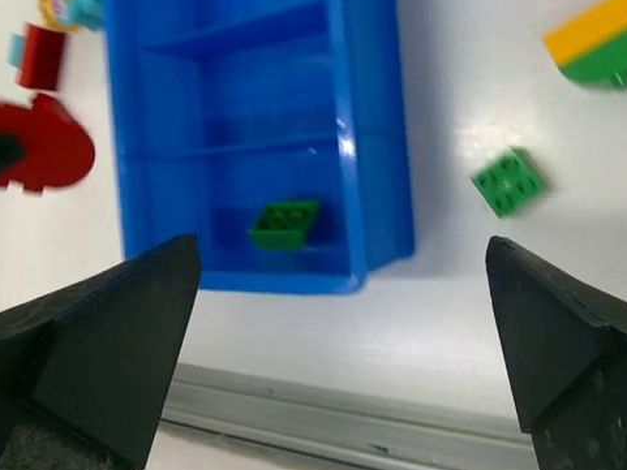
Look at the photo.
Input: Leave the rightmost of the two items and take the other. Which one gets taken, the small green brick at (507, 181) or the yellow-and-green brick at (612, 41)?
Output: the small green brick
Input: Is the strip of image to the left of the yellow-and-green brick at (612, 41) wider than the strip to its right?
Output: yes
Input: Hooking the small green brick at (507, 181) and towing it rightward across the picture would take it which way, toward the centre or away from the centre?
Output: away from the centre
Input: Does a band rising from the image's bottom edge touch the yellow-and-green brick at (612, 41) before it touches the small green brick at (507, 181)?
Output: no
